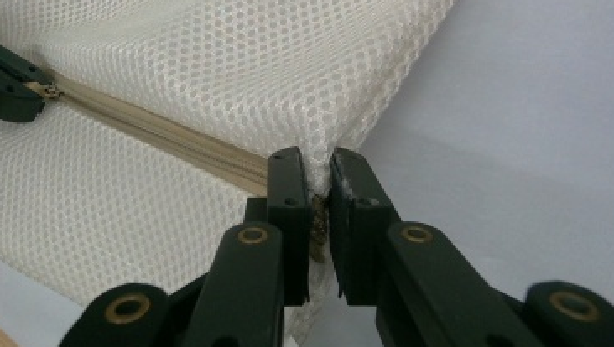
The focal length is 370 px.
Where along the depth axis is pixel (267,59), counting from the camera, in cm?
15 cm, roughly.
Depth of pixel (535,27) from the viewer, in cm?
Roughly 16 cm.
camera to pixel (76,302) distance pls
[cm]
I'd say 17 cm.
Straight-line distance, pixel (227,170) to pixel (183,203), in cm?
They're about 3 cm apart.
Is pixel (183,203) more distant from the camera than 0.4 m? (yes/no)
No.
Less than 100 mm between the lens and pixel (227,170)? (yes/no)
No.
